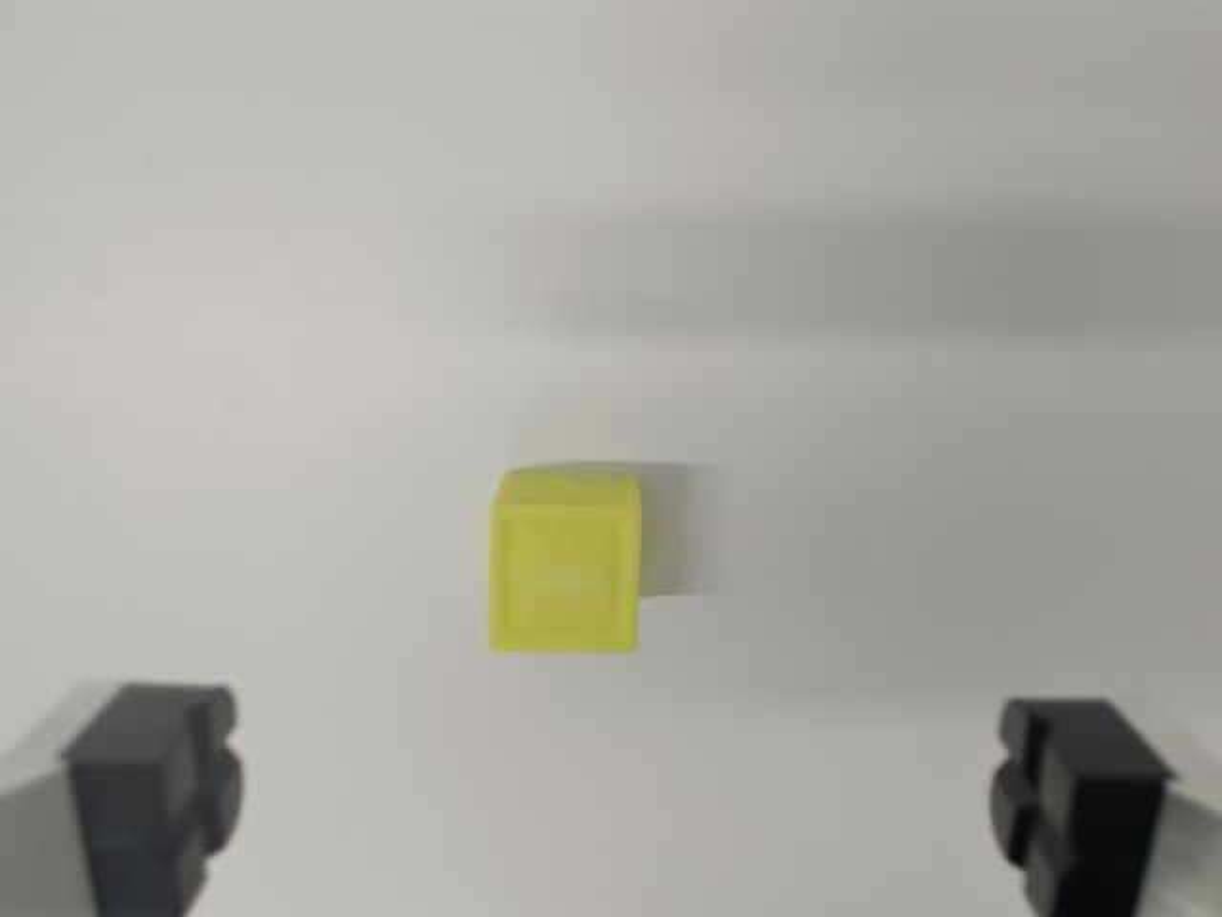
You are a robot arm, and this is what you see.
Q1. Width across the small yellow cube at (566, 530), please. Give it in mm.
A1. The physical width of the small yellow cube at (566, 530) comes out to 52 mm.

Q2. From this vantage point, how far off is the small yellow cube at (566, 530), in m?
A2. In camera coordinates, the small yellow cube at (566, 530) has a depth of 0.341 m.

